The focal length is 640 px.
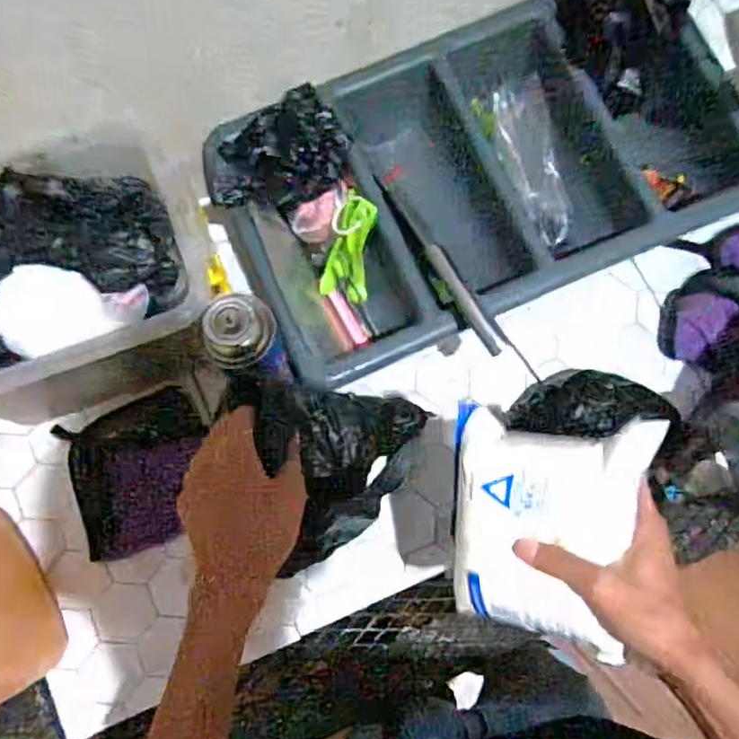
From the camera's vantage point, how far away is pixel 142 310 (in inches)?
22.83

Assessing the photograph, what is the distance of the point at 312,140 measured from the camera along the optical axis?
0.653 m

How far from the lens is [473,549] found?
0.442 metres

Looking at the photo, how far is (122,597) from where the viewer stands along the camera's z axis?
2.066ft

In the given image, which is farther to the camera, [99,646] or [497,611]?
[99,646]

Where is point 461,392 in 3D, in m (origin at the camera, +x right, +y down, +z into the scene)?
(0.100, 0.027, 0.694)

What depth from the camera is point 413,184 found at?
0.753m

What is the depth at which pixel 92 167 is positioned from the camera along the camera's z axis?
1.837 feet

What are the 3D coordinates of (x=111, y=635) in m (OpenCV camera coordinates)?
(-0.263, 0.271, 0.619)

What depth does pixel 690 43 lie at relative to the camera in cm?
68.1

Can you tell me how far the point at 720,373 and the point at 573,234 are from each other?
0.216 m

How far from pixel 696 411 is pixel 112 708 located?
26.83 inches

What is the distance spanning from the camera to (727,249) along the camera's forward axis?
2.342 feet

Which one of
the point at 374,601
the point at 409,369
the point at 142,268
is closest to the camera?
the point at 142,268

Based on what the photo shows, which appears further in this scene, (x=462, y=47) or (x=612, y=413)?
(x=462, y=47)

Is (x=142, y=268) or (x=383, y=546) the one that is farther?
(x=383, y=546)

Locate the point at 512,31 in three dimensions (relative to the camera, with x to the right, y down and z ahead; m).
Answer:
(0.145, -0.339, 0.695)

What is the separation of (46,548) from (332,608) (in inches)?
12.07

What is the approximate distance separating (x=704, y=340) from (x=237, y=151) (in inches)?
20.39

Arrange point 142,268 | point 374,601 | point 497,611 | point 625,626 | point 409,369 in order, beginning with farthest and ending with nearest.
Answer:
point 409,369, point 374,601, point 142,268, point 497,611, point 625,626

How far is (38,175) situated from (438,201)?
0.396 meters

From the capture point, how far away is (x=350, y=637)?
62.2 cm

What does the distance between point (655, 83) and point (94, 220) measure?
571mm
